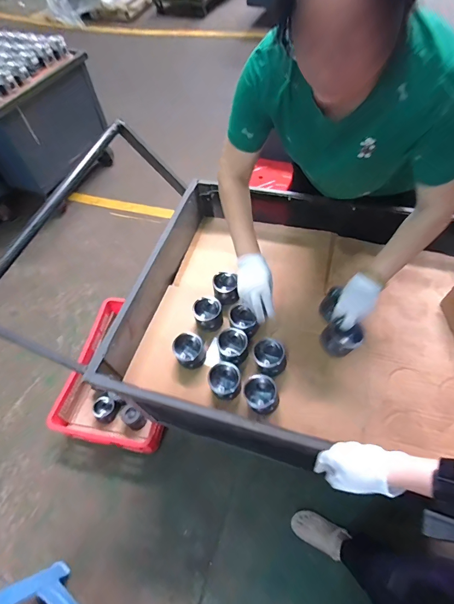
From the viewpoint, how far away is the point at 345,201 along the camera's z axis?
1078mm

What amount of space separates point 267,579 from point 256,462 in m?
0.346

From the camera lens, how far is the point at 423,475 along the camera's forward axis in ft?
1.423

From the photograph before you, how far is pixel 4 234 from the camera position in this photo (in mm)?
2060

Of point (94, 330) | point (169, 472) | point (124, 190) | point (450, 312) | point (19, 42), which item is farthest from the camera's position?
point (124, 190)

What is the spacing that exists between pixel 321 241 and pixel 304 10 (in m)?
0.757

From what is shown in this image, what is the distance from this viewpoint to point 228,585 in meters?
1.103

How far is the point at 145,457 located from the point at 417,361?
1.042 meters

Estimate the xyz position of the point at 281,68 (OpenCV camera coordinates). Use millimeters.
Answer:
(107, -455, 654)

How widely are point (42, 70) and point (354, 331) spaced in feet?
6.383

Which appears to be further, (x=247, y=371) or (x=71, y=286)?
(x=71, y=286)

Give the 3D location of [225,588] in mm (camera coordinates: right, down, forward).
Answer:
(-6, 939, 1098)

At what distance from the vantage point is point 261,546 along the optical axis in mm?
1144

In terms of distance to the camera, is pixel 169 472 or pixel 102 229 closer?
pixel 169 472

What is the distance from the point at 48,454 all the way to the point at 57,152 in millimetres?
1602

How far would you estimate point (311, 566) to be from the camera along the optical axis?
1095 mm

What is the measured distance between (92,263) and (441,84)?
1763 mm

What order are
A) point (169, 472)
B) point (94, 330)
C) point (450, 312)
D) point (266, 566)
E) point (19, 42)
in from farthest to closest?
1. point (19, 42)
2. point (94, 330)
3. point (169, 472)
4. point (266, 566)
5. point (450, 312)

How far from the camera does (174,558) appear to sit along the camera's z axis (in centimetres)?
114.2

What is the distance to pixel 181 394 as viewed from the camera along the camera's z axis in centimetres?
93.6

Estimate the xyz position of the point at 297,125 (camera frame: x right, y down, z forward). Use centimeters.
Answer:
(15.7, -39.5, 75.2)

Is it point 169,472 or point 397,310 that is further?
point 169,472

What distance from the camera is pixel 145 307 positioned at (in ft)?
3.332
